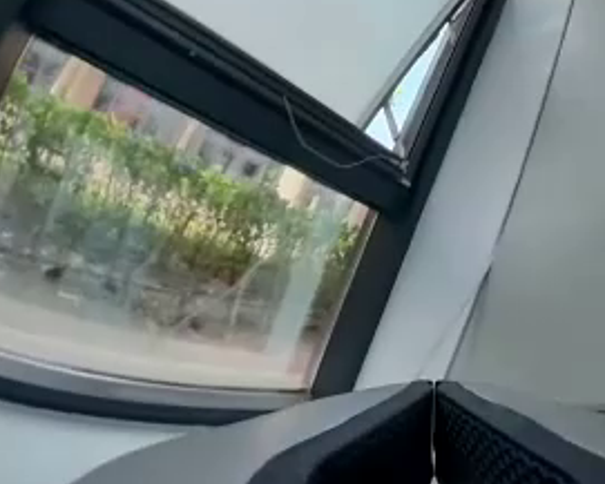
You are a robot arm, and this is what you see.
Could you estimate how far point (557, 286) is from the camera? Close to 19.2 in.
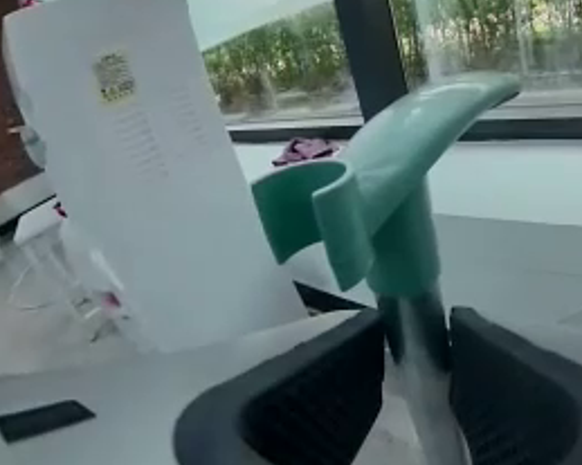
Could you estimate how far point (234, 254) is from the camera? Close to 26.4 in.
